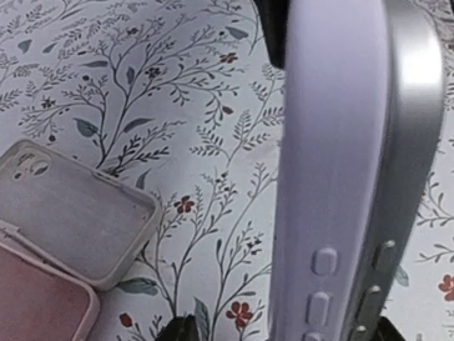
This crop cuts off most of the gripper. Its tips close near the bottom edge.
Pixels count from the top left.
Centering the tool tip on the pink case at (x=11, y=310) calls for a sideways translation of 163 mm left.
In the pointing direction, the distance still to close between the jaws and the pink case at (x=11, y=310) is 75 mm.
